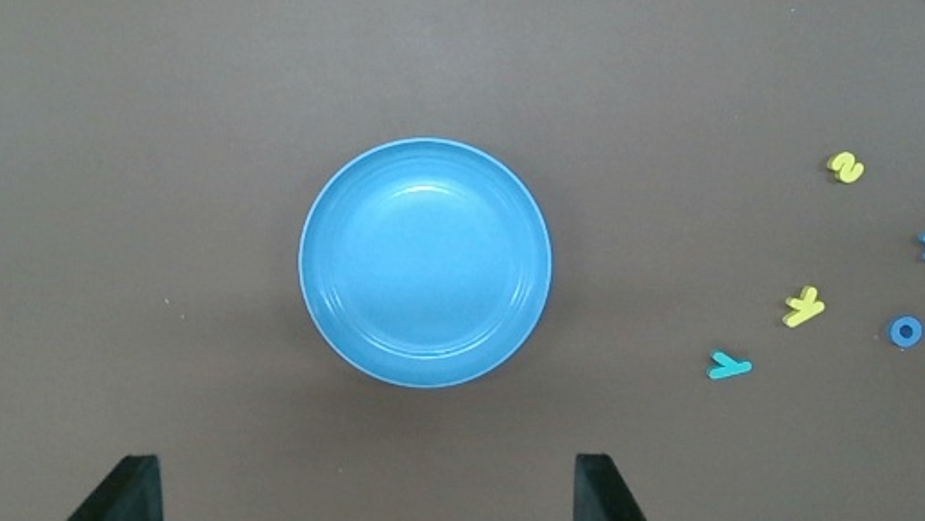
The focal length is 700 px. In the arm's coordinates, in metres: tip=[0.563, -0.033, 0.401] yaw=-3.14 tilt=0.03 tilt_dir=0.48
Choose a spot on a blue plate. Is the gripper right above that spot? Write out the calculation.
Blue plate: at (427, 255)
Going straight down, the gripper lands at: (415, 231)
Gap right in the image ≈ 0.009 m
Gap up in the image ≈ -0.019 m
Image right, in the arm's axes = (cos(yaw), sin(yaw)) = (cos(-3.14), sin(-3.14)) = (-1.000, -0.002)
Image up, in the arm's axes = (-sin(yaw), cos(yaw)) = (0.002, -1.000)
Move = gap right × image right + gap up × image up = 0.009 × (-1.000, -0.002) + (-0.019) × (0.002, -1.000) = (-0.009, 0.019) m
Target = tip + move = (0.563, -0.033) + (-0.009, 0.019) = (0.554, -0.014) m
Length of the move = √((-0.009)² + 0.019²) = 0.021 m
Lined up (within 0.02 m)? 0.021 ≥ 0.02, so no
